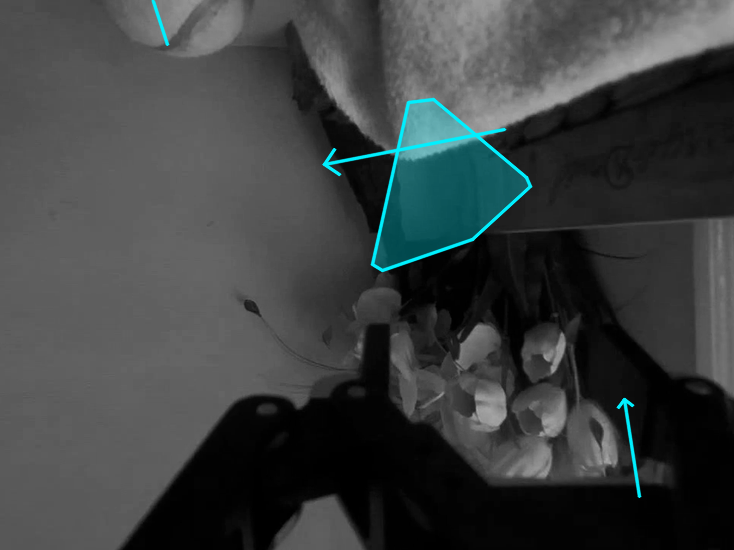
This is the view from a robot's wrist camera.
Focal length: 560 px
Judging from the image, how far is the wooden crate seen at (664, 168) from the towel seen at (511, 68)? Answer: 81 mm
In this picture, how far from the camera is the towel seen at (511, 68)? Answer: 166 mm
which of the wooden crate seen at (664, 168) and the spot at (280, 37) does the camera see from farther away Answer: the spot at (280, 37)
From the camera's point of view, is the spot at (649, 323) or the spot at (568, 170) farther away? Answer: the spot at (649, 323)
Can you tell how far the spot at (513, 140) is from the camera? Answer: 308 mm
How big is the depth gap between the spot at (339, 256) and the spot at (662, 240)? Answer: 144 mm
